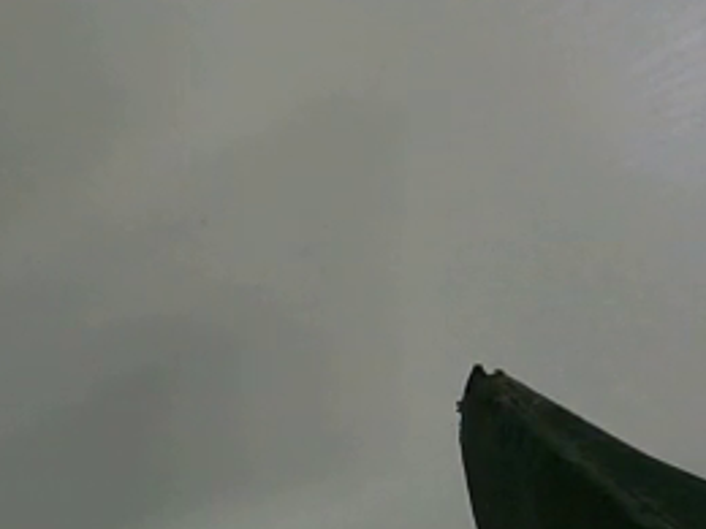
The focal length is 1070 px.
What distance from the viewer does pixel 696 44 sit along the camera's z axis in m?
0.234

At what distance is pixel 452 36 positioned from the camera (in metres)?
0.228

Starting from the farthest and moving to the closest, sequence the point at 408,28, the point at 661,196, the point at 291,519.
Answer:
the point at 291,519, the point at 661,196, the point at 408,28

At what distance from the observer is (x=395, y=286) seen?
0.248 meters

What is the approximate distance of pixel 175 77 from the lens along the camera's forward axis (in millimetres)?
224

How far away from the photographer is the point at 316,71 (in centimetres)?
22.7

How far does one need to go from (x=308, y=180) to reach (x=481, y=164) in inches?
1.50

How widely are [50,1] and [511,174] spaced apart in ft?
0.349

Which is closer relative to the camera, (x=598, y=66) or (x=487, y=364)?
(x=598, y=66)

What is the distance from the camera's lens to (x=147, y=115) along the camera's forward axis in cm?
22.6

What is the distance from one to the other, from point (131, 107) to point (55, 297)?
4.9cm

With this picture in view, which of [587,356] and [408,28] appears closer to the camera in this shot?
[408,28]

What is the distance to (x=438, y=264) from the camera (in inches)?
9.74

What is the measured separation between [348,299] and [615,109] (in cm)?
7.1

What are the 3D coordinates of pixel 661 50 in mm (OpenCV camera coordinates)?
(64, -45, 234)

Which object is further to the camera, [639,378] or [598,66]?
[639,378]

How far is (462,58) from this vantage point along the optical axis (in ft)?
0.753

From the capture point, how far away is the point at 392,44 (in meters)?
0.227

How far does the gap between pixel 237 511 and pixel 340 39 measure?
12.1 centimetres

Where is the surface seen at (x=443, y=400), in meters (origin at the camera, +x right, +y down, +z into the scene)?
(0.021, 0.033, 0.261)

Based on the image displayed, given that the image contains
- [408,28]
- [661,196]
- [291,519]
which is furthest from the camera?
[291,519]

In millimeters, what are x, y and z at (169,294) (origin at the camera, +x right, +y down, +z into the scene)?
(-42, 7, 243)
